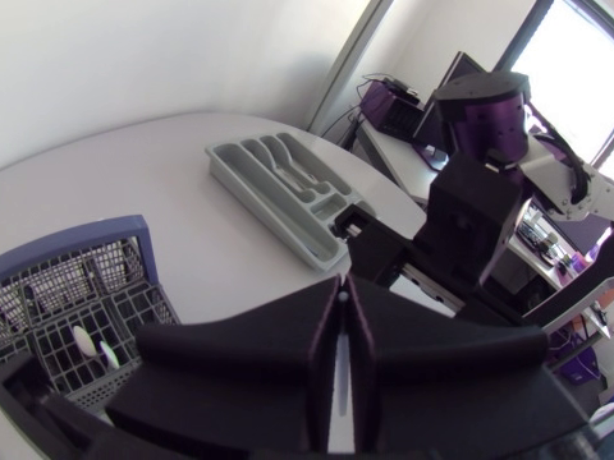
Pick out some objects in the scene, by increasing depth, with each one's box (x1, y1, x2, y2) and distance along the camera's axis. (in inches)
1. gray cutlery tray: [206, 133, 375, 271]; 26.2 in
2. black computer monitor: [413, 51, 485, 155]; 48.1 in

